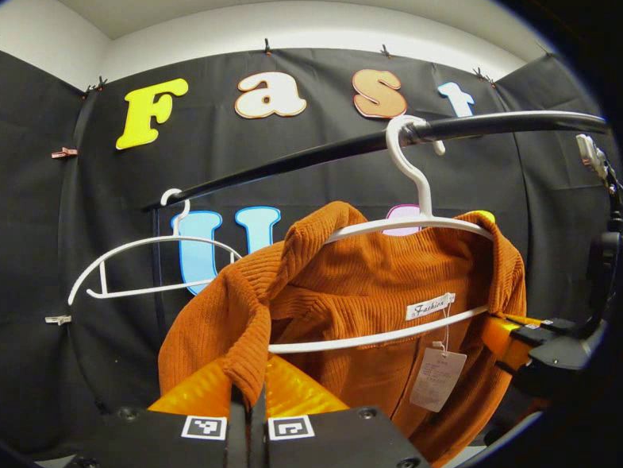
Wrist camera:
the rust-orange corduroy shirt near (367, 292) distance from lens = 0.182 m
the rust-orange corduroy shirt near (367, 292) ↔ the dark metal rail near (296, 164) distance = 0.143 m
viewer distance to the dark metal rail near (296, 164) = 0.230 m
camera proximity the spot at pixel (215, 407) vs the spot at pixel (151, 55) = the spot at pixel (215, 407)
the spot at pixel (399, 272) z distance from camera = 0.191 m
